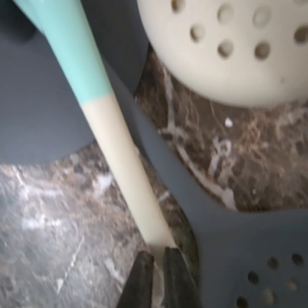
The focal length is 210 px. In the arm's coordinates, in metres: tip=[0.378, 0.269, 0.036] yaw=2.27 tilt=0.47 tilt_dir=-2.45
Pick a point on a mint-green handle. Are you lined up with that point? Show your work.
Mint-green handle: pixel (115, 148)
Going straight down, the gripper lands at: (159, 257)
Error right in the picture ≈ -0.018 m
Error up in the picture ≈ 0.047 m
Picture right, in the arm's axes = (cos(yaw), sin(yaw)) = (cos(2.27), sin(2.27)) = (-0.644, 0.765)
Picture up, in the arm's axes = (-sin(yaw), cos(yaw)) = (-0.765, -0.644)
Move = error right · picture right + error up · picture up = -0.018 · (-0.644, 0.765) + 0.047 · (-0.765, -0.644) = (-0.024, -0.044) m
Target = tip + move = (0.378, 0.269) + (-0.024, -0.044) = (0.354, 0.225) m
Length of the move = √((-0.024)² + (-0.044)²) = 0.050 m
Lined up (within 0.02 m)? 0.050 ≥ 0.02, so no
